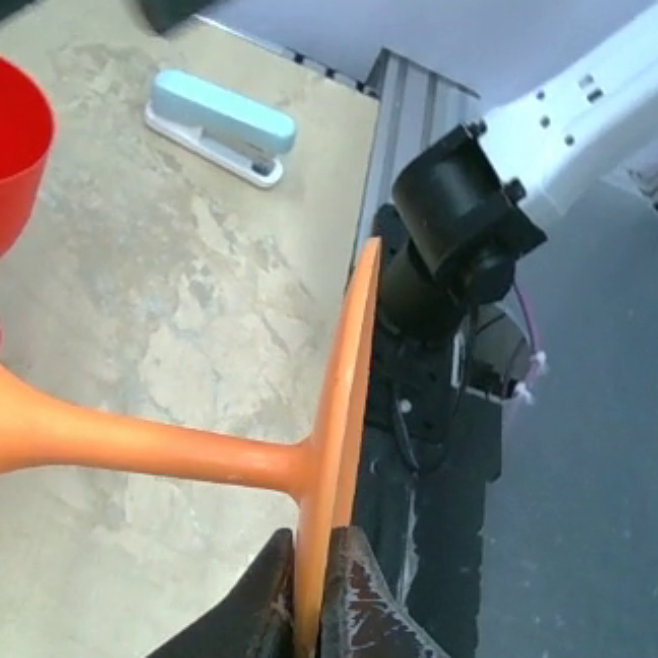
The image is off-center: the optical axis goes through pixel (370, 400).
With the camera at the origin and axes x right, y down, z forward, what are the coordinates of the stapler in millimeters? (-116, -198, 608)
